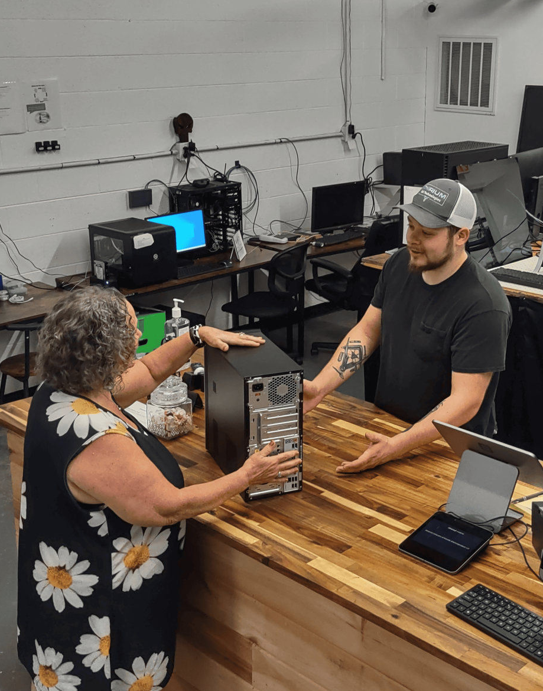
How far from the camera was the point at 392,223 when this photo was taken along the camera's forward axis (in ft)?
16.9

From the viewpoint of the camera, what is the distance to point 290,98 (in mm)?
6082

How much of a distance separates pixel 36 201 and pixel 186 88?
1.39 metres

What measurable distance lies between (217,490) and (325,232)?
465cm

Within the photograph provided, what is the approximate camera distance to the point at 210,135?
5670mm

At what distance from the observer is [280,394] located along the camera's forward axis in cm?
186

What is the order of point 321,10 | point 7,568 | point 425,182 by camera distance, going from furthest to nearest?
point 321,10, point 425,182, point 7,568

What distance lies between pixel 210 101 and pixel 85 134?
3.41ft

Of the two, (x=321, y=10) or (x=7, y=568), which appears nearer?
(x=7, y=568)

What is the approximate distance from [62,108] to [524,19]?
3.83 meters

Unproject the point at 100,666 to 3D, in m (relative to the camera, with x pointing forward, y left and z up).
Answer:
(1.78, 0.40, -0.75)

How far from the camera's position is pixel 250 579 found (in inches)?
71.3

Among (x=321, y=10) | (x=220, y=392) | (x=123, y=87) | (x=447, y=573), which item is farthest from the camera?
(x=321, y=10)

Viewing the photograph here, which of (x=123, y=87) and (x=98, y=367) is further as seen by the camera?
(x=123, y=87)

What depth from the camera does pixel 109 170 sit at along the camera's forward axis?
5.21 m

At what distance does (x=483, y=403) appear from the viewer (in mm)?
2396

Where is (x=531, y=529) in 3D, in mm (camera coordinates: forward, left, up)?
(1811, -613, -434)

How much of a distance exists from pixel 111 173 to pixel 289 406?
3.76 metres

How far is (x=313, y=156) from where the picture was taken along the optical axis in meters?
6.37

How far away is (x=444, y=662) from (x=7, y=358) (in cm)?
395

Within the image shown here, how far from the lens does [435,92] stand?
7027 millimetres

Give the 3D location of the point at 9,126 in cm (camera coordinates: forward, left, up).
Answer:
(468, 159, 133)

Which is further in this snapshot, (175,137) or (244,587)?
(175,137)
